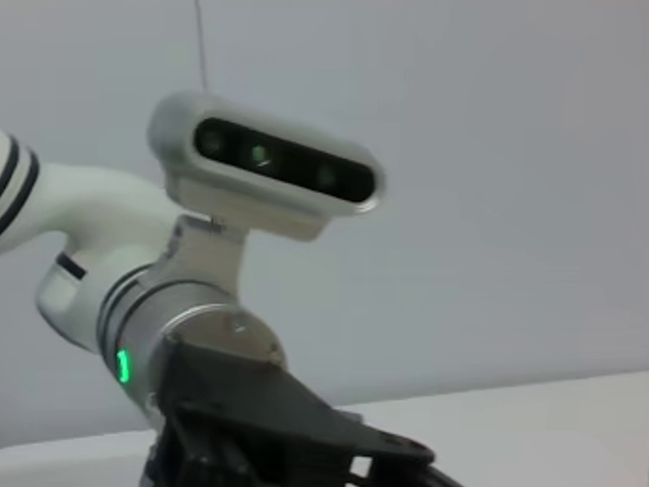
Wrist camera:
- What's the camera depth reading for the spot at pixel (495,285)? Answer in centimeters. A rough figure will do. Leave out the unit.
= 94
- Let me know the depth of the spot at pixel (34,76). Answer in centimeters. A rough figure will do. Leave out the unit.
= 84
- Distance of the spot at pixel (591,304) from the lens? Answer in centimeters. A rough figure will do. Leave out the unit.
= 95
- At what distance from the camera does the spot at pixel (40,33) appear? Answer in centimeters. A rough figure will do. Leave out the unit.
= 83
